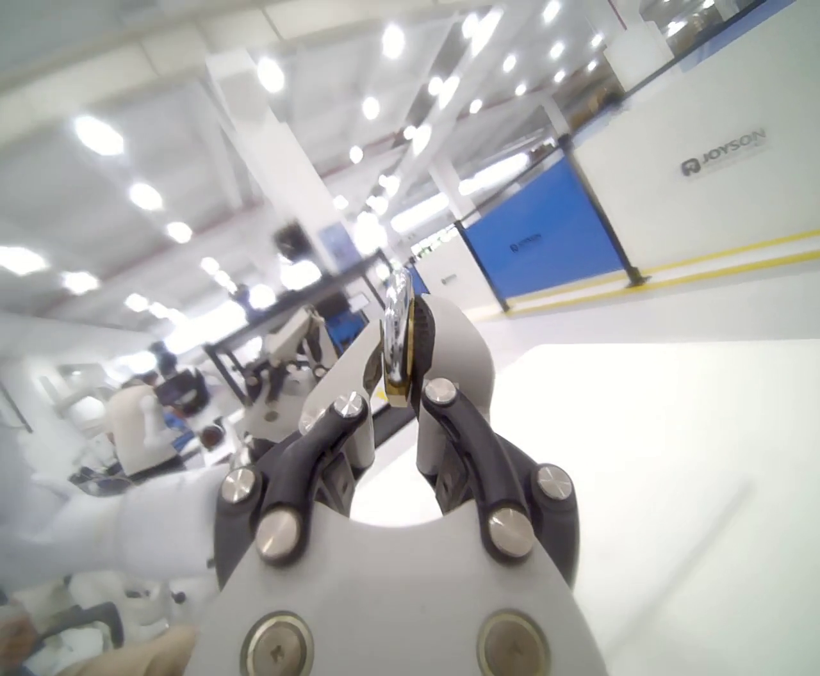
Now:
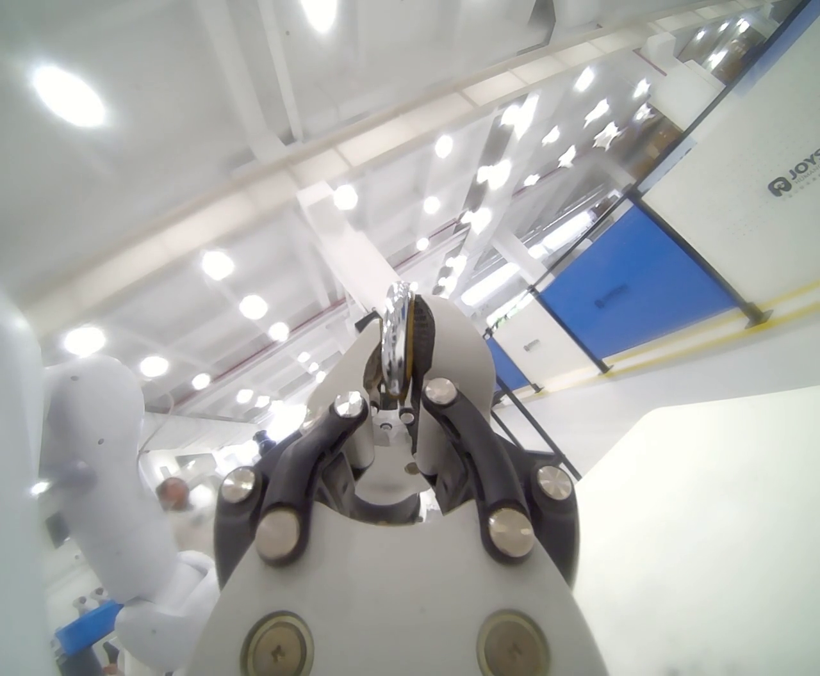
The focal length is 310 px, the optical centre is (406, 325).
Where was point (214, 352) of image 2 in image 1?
[97, 248]
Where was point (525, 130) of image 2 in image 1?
[482, 48]
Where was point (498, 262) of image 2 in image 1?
[430, 190]
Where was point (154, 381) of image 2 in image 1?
[22, 279]
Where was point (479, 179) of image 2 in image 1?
[431, 92]
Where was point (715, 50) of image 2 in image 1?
[676, 18]
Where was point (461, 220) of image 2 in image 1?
[402, 135]
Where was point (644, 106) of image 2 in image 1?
[598, 56]
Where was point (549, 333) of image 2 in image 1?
[466, 269]
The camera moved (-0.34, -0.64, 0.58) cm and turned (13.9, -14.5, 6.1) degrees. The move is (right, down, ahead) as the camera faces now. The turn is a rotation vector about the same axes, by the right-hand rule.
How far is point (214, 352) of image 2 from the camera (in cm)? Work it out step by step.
Same point in image 1: (97, 248)
Lens distortion: too large to triangulate
Depth: about 487.2 cm
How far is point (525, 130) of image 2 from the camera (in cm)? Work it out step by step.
Same point in image 1: (482, 48)
Lens distortion: too large to triangulate
Depth: about 414.2 cm
